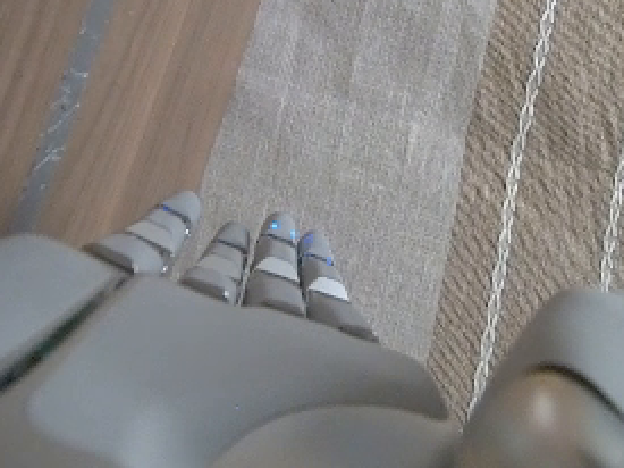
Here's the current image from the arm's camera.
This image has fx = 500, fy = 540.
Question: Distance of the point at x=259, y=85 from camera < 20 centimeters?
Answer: no

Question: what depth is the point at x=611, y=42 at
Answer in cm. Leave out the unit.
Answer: 47.0

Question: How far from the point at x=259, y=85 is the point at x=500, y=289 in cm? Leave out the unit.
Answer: 29.7

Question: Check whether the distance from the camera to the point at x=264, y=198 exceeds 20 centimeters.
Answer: yes

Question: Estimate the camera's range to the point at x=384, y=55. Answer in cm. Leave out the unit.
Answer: 48.5

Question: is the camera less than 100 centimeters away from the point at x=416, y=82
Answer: yes

